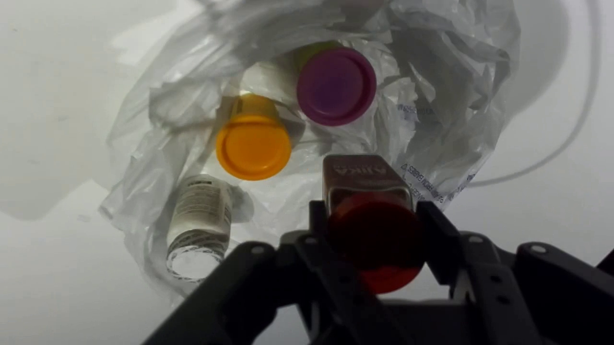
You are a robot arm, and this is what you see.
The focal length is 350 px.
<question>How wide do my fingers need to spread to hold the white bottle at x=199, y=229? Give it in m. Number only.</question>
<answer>0.045</answer>
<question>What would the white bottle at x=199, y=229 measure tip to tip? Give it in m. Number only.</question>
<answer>0.086</answer>
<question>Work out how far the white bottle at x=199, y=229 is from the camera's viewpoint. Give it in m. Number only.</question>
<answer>0.255</answer>
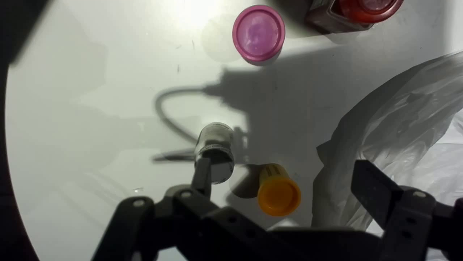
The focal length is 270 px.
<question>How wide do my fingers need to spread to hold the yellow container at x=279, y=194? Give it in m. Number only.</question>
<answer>0.048</answer>
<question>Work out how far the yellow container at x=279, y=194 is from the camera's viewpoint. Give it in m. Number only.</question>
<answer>0.313</answer>
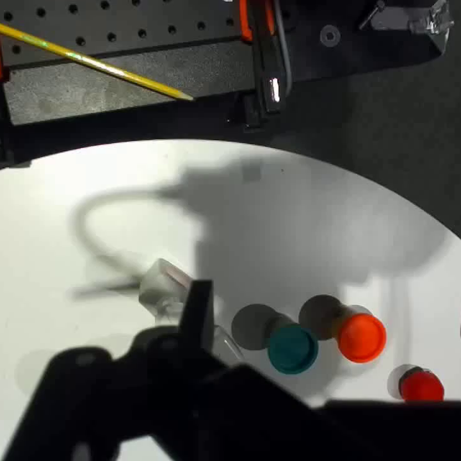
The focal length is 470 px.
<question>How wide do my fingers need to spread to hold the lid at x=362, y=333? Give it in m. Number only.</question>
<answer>0.049</answer>
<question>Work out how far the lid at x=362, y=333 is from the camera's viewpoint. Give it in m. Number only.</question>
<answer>0.470</answer>
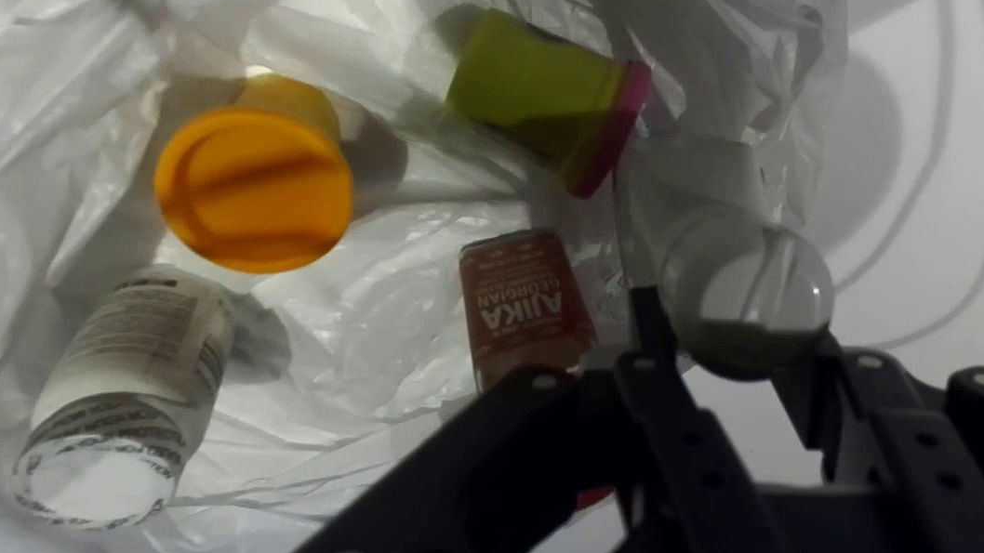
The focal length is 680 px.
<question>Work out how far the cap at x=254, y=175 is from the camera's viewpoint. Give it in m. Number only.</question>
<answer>0.191</answer>
